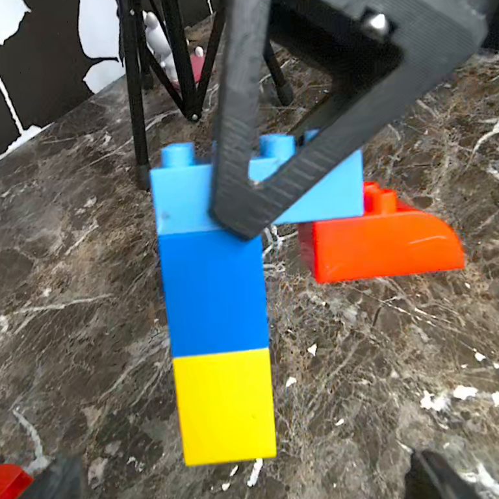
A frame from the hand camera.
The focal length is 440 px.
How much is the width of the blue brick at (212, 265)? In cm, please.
Roughly 3.1 centimeters
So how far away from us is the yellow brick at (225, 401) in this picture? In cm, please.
Roughly 14.5 centimeters
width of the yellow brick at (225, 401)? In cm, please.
Roughly 3.1 centimeters
